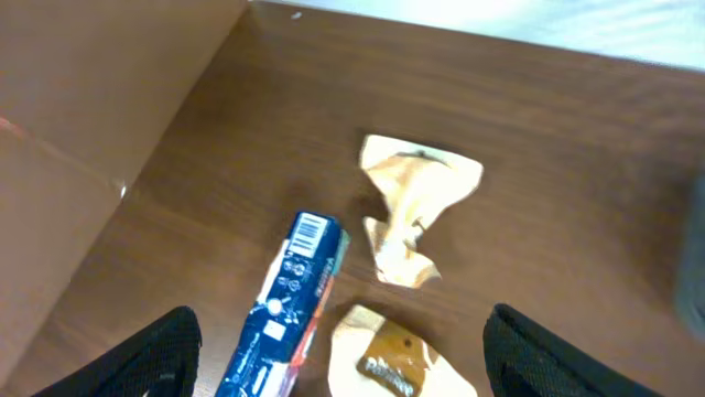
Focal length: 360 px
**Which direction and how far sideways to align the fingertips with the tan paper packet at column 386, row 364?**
right: 3.4 centimeters

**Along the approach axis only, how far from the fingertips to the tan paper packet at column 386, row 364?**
18.8 centimeters

